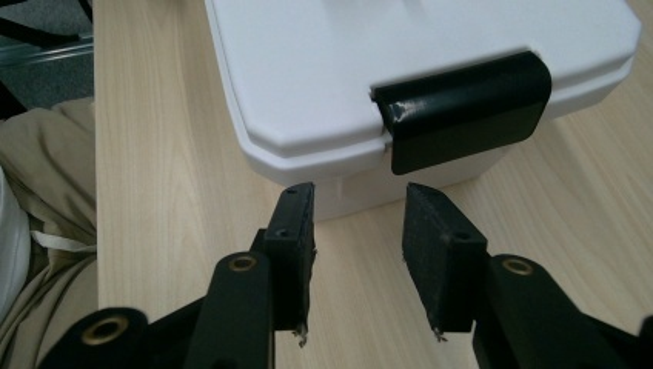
To get the lid seen at (x=308, y=53) over to the black latch seen at (x=464, y=111), would it have to go right or left in the image?
Answer:
right
quick one: in the image, would the black latch seen at (x=464, y=111) go down or up to get to the lid seen at (x=308, y=53)?
Answer:
up
